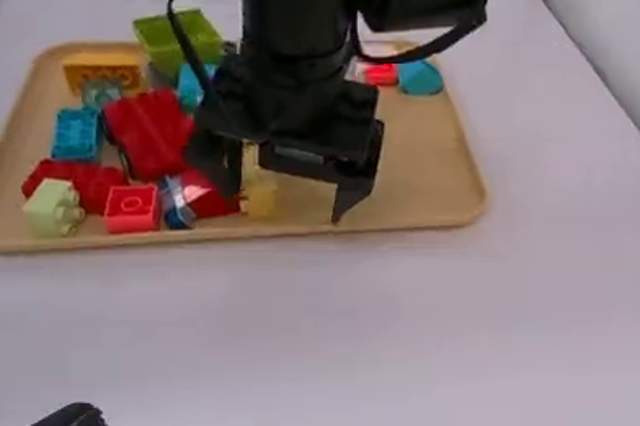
Question: Is the red block located at x=133, y=211 neither left of the centre nor in the exact middle of the photo?
Answer: no

Question: If the robot grabbed at the view's centre and missed the blue block located at x=77, y=128, which way should the next attempt move, left or right?
Answer: left

Question: If we cropped this photo down to only its right half, would the part of the tray located at x=430, y=181 still be in it?
Answer: yes

